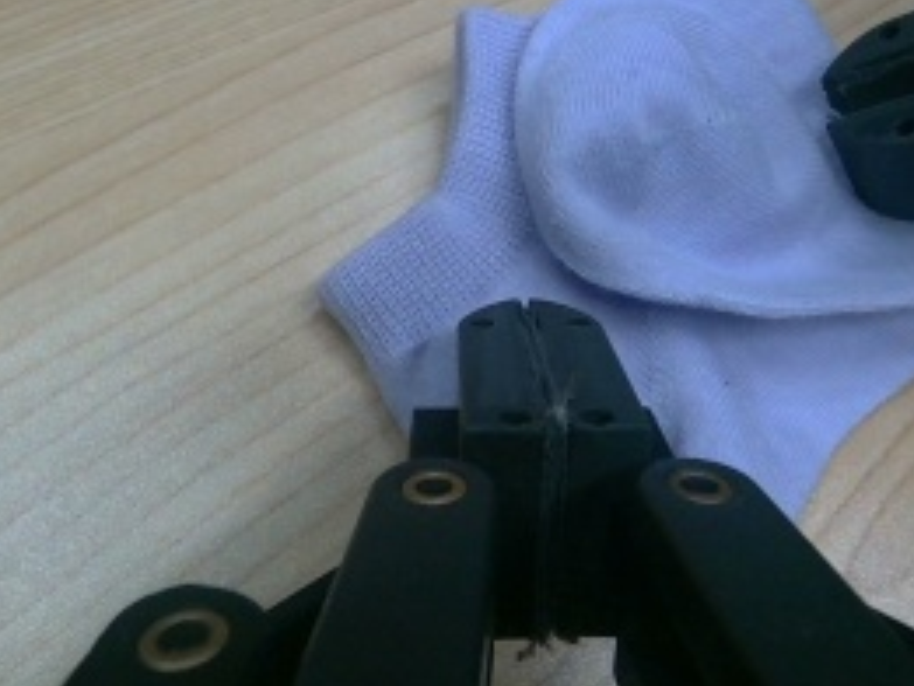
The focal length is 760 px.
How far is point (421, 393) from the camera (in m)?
0.102
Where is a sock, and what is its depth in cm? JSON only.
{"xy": [639, 201], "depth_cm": 10.7}
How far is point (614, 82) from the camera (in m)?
0.107
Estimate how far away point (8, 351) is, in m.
0.109
